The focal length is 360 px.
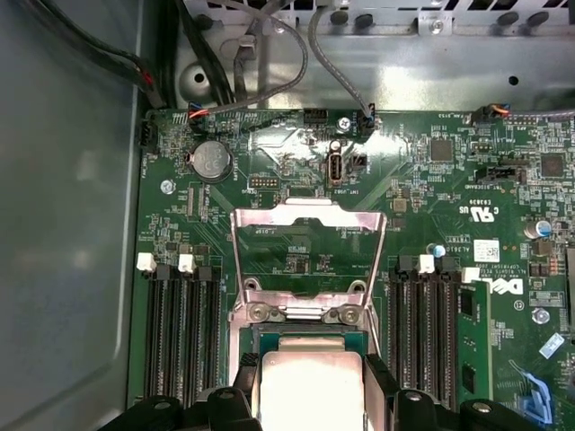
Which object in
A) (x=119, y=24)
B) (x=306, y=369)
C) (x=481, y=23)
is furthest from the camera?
(x=481, y=23)

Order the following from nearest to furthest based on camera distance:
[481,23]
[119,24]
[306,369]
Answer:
[306,369], [119,24], [481,23]

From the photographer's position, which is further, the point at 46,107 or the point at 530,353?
the point at 530,353

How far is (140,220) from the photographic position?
7.53 inches

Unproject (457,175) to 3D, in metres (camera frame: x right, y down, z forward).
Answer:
(0.091, -0.024, 0.188)

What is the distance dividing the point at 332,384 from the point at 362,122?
0.12m

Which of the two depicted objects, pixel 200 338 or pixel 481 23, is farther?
pixel 481 23

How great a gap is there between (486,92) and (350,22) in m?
0.09

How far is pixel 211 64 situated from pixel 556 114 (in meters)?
0.18

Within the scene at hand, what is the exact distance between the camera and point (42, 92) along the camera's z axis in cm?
12.2

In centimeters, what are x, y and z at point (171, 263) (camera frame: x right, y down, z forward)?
(-6.1, 2.3, 18.9)

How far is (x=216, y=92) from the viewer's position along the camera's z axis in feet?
0.68

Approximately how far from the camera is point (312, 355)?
0.15 m

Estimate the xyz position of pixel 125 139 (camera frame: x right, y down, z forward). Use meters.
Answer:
(-0.083, -0.042, 0.182)

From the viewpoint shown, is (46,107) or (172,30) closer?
(46,107)

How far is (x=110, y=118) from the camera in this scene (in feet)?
0.55

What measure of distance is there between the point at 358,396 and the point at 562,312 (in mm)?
120

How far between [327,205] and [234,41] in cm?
14.0

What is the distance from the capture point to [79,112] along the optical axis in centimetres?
14.3

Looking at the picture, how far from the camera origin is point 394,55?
0.21 m

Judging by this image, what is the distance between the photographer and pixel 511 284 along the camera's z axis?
18.2 cm

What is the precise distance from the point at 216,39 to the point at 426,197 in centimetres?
15.6

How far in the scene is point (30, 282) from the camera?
11.9 centimetres
